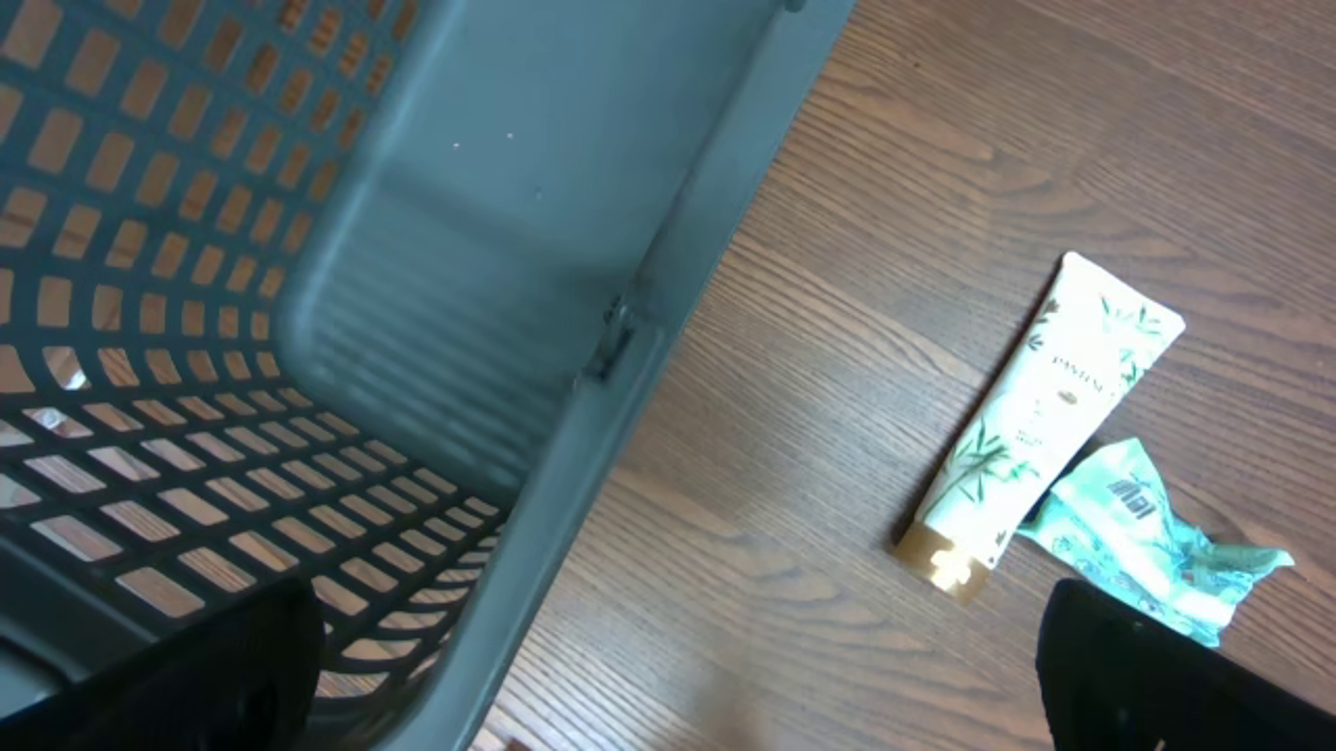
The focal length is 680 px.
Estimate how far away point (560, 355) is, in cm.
44.5
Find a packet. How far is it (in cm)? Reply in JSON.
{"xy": [1107, 524], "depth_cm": 37.8}
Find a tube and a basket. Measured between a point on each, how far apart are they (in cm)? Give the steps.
Tube: pixel (1101, 332), depth ~ 39.0 cm
Basket: pixel (372, 209), depth ~ 46.3 cm
Offset across the image ~ 46.3 cm
Depth offset = 46.3 - 39.0 = 7.3 cm
Straight-line distance = sqrt(offset across the image**2 + depth offset**2) = sqrt(46.3**2 + 7.3**2) = 46.9 cm
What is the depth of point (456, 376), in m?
0.452
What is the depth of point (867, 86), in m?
0.429
